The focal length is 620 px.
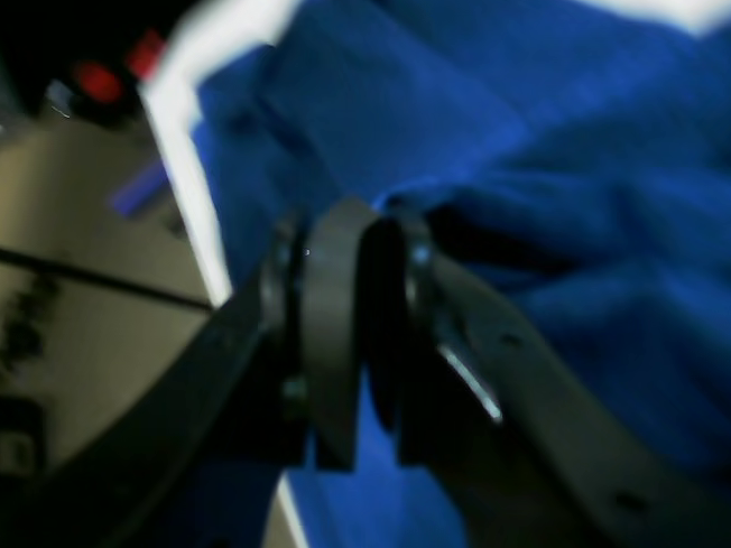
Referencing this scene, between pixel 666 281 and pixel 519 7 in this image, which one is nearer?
pixel 666 281

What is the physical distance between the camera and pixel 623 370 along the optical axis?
0.154 m

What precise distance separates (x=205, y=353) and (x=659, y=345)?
115mm

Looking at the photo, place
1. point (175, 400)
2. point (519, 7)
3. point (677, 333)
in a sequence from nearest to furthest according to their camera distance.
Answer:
point (175, 400) < point (677, 333) < point (519, 7)

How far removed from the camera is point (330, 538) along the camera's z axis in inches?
8.19

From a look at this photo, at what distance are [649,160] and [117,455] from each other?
14.9 cm

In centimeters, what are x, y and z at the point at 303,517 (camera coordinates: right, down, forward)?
(-2.2, 8.6, 21.8)

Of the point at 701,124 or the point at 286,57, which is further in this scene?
the point at 286,57

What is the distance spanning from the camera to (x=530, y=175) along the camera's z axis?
180mm

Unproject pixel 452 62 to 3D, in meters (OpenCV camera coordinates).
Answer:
(0.032, -0.077, 0.222)

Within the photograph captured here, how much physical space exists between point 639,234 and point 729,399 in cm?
4.6

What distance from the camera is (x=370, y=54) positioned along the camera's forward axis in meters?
0.246

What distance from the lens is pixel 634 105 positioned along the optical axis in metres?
0.164

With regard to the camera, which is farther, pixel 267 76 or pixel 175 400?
pixel 267 76

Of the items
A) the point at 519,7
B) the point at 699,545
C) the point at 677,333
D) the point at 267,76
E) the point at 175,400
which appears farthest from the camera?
the point at 267,76

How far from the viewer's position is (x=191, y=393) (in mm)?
74

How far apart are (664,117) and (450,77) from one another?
0.083 metres

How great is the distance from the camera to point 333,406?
0.298ft

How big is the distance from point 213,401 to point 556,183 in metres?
0.131

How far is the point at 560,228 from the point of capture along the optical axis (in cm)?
17.1

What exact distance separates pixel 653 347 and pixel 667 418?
17mm

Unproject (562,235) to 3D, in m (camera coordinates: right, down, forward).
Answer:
(0.056, -0.011, 0.171)

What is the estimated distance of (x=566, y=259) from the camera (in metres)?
0.172
